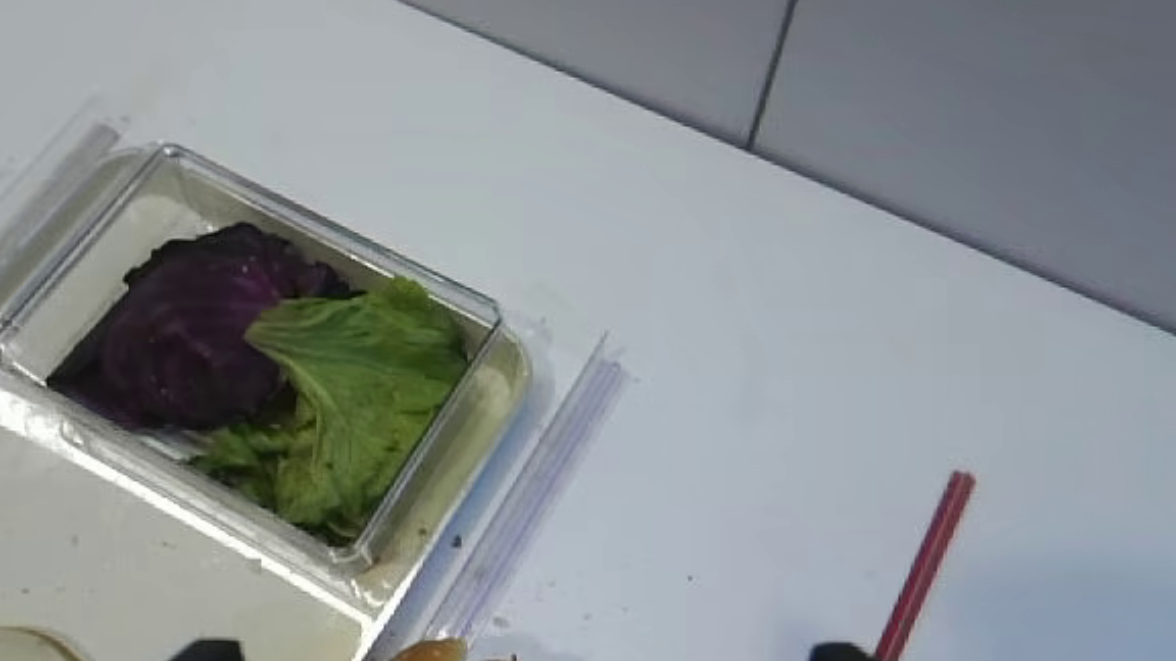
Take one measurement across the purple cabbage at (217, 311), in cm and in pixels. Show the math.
Real span: about 11.1 cm
Endpoints: (135, 427), (272, 237)
Span in the image = sqrt((272 - 135)^2 + (427 - 237)^2) = 234 px
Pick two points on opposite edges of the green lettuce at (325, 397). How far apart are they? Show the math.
Real span: about 12.1 cm
Endpoints: (258, 503), (401, 280)
Span in the image = sqrt((401 - 258)^2 + (503 - 280)^2) = 265 px
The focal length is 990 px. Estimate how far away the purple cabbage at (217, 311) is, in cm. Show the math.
Depth = focal length * real span / span in the image = 990 * 11.1 / 234 = 47.0 cm
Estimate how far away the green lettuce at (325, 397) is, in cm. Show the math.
Depth = focal length * real span / span in the image = 990 * 12.1 / 265 = 45.2 cm
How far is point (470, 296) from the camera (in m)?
0.445
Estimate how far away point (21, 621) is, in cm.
44.0
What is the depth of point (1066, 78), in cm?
41.1
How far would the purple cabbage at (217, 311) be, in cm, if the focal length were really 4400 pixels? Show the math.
Depth = focal length * real span / span in the image = 4400 * 11.1 / 234 = 208.7 cm
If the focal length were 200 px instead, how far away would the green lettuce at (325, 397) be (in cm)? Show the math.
Depth = focal length * real span / span in the image = 200 * 12.1 / 265 = 9.1 cm
